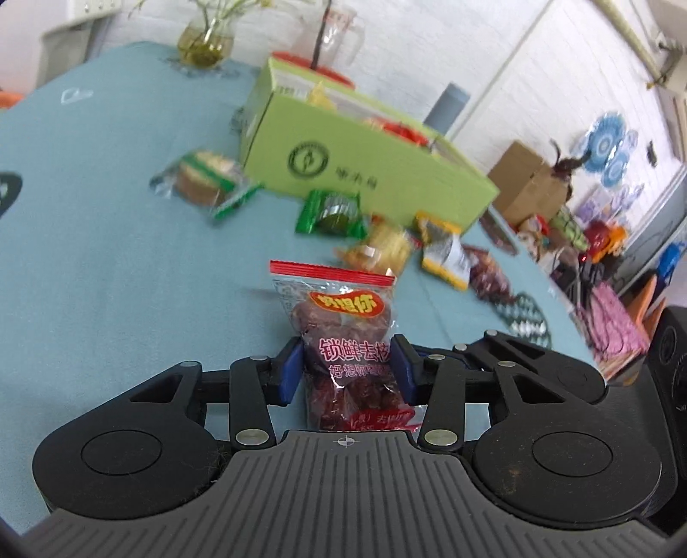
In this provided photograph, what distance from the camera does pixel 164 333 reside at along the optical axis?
0.144 meters

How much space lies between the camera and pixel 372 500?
0.045 meters

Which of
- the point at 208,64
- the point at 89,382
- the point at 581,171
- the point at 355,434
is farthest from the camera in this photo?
the point at 581,171

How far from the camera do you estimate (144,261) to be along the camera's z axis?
0.165 metres

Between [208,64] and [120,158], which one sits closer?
[120,158]

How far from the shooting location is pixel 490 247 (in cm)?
48.3

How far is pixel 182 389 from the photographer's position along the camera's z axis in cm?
7.6

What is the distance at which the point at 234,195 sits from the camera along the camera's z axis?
225 millimetres

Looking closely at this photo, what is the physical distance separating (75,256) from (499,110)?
40.39 inches

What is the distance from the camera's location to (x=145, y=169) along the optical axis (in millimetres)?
215

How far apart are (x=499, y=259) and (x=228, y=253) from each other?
16.16 inches

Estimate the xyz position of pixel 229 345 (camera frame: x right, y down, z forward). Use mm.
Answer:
(-65, 41, 161)

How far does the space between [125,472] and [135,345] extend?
4.24 inches

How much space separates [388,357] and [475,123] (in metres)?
0.915

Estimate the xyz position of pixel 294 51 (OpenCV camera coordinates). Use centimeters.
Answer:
(-11.4, -44.7, 53.9)

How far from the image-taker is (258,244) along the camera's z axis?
226 mm

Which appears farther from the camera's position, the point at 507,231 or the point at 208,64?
the point at 507,231

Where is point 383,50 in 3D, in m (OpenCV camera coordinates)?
(0.079, -0.523, 0.634)

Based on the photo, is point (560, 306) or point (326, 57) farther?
point (326, 57)

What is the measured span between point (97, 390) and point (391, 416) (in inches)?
5.37

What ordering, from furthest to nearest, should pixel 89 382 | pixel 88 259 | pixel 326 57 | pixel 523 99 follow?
pixel 523 99, pixel 326 57, pixel 88 259, pixel 89 382

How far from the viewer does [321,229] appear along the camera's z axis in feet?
0.858

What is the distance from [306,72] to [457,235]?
0.879 feet
